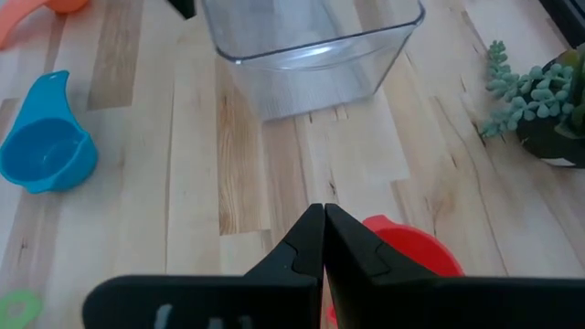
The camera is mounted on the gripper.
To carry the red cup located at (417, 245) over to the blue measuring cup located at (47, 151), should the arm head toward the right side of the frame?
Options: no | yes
no
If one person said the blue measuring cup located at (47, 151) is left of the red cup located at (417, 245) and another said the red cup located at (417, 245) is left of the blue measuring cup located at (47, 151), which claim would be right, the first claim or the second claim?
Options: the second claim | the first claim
the first claim
